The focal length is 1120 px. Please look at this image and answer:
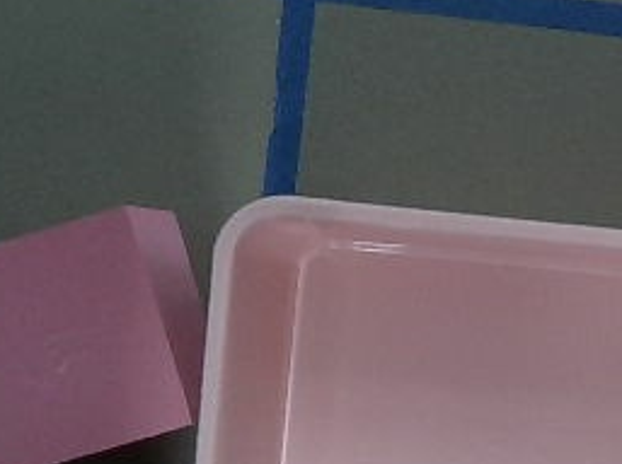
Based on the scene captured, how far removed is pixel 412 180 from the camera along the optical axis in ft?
1.16

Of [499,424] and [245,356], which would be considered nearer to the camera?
[245,356]

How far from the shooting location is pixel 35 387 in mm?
302

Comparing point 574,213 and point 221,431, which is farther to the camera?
point 574,213

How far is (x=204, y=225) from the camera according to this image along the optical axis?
1.173 feet

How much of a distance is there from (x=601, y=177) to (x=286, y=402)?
0.12 meters

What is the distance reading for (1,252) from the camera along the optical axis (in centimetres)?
30.3

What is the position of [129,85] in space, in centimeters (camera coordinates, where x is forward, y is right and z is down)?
(35.9, -5.5, -4.5)

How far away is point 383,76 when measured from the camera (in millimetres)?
353

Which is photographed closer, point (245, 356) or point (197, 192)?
point (245, 356)

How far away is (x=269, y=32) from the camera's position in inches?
14.00

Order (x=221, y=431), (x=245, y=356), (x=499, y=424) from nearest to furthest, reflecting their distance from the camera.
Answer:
(x=221, y=431) → (x=245, y=356) → (x=499, y=424)

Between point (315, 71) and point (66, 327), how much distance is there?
0.372ft

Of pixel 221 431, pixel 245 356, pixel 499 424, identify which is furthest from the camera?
pixel 499 424

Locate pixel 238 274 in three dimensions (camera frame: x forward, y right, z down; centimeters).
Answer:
(26.1, -1.7, 1.0)

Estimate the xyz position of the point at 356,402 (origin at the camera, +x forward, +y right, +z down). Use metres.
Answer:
(0.352, 0.014, 0.054)

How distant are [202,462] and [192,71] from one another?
14.9cm

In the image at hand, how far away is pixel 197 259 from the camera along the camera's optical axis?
35.8cm

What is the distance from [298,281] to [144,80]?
0.257 ft

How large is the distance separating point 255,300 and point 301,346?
6.7 cm

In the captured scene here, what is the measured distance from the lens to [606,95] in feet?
1.14

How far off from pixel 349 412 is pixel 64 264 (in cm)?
10.4

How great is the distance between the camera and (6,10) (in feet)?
1.19
